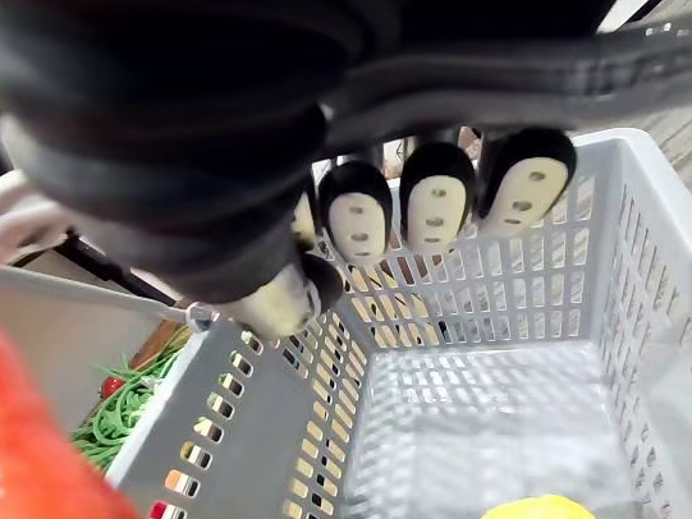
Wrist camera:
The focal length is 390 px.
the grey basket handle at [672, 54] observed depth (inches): 3
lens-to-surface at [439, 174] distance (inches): 3
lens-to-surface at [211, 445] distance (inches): 9
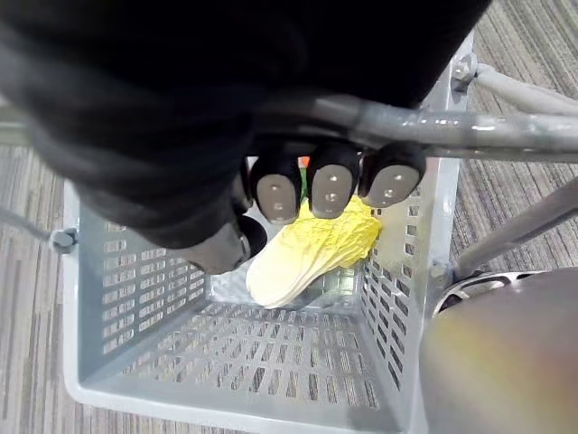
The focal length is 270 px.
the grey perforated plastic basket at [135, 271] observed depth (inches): 10
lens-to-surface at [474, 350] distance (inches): 5
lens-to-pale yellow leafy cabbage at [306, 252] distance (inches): 14
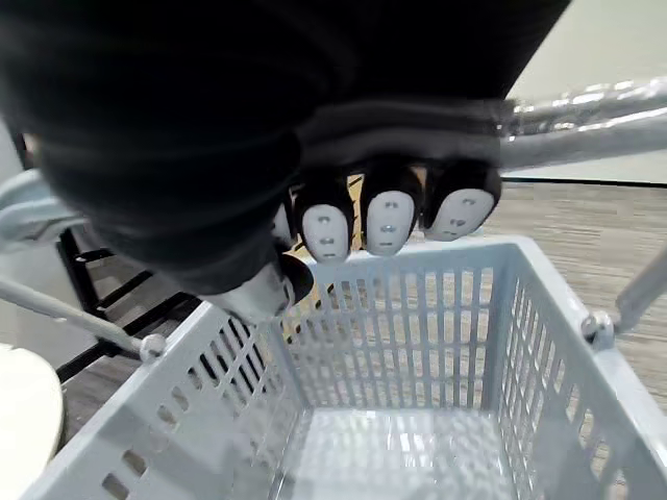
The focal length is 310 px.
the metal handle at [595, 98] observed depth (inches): 3
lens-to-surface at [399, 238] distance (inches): 4
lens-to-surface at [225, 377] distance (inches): 10
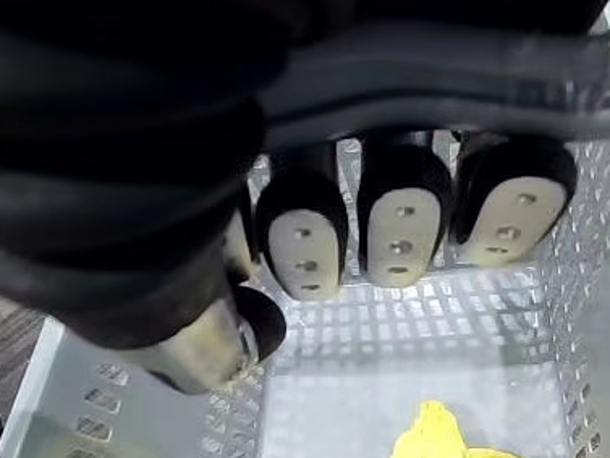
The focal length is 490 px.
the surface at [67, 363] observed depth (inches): 7
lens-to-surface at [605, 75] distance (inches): 3
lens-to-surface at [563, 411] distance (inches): 11
